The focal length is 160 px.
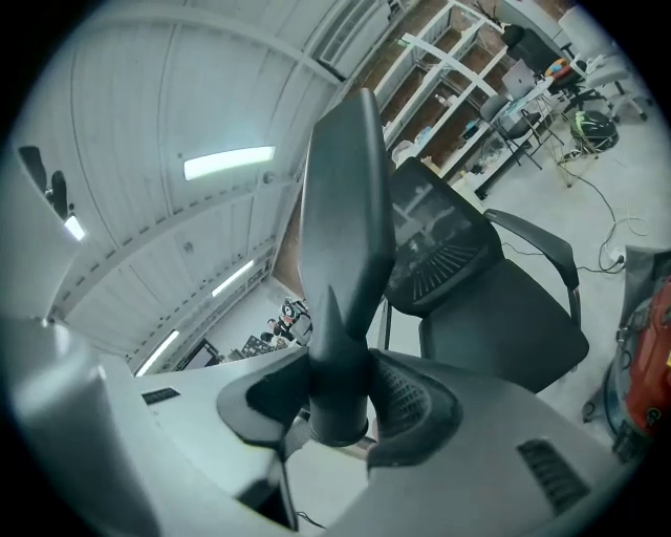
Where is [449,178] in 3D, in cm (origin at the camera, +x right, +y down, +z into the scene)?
(176.9, -151.4, 205.2)

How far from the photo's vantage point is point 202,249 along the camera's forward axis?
7.717 ft

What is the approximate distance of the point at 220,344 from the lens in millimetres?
3908

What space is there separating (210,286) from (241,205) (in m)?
2.051

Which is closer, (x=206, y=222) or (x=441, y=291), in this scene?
(x=441, y=291)

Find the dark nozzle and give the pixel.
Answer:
(341,232)

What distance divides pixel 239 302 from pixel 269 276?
1496 mm

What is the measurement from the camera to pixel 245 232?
10.800 feet

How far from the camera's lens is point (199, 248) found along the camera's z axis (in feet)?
7.420

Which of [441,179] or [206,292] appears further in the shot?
[206,292]

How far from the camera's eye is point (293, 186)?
3313 millimetres

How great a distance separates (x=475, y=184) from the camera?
1478 mm

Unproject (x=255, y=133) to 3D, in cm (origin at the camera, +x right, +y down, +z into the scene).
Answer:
(-121.8, -200.3, 170.0)

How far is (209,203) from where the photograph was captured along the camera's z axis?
1.795 m

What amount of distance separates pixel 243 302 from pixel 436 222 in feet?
18.950

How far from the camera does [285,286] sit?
19.270 feet

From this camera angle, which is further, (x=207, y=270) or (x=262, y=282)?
(x=262, y=282)

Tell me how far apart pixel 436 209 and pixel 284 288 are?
19.361 feet
